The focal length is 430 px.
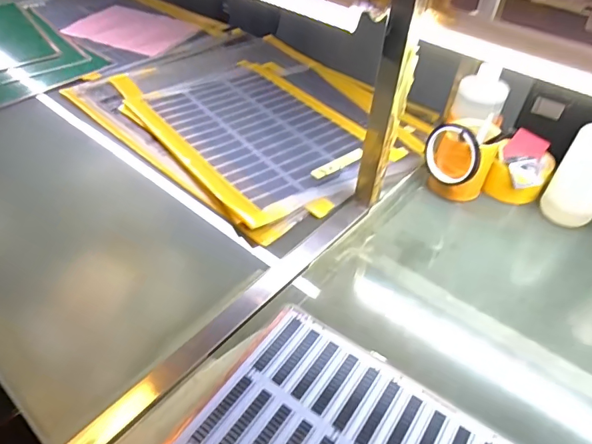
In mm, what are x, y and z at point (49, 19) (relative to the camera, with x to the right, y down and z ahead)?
(-723, -596, 1255)

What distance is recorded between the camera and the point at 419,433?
1.431 feet

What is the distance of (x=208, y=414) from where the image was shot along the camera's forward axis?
0.437m

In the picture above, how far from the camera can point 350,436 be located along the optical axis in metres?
0.430

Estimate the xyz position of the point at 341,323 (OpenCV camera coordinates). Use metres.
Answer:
(0.055, 0.124, 0.529)

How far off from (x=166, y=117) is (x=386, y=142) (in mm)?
434

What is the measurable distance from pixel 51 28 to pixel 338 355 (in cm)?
128.5

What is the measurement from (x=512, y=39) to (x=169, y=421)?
0.686 m

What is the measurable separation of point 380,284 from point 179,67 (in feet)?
2.222

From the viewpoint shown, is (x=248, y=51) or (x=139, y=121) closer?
(x=139, y=121)

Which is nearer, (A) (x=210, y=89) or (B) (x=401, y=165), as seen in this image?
(B) (x=401, y=165)

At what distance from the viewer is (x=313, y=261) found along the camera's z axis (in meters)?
0.596

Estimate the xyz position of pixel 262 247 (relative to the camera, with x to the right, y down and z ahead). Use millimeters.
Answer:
(-47, 36, 600)

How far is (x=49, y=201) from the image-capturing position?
0.643m

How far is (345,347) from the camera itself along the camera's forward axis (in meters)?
0.499

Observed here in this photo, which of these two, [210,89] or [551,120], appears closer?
[551,120]

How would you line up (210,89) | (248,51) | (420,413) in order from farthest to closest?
(248,51) → (210,89) → (420,413)

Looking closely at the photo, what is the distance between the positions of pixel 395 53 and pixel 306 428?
419 mm

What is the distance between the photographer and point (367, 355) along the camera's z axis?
19.45 inches

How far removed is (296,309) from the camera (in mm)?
534

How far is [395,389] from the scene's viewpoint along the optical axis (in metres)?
0.467

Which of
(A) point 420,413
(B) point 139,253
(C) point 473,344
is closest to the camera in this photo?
(A) point 420,413

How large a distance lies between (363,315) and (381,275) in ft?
0.232
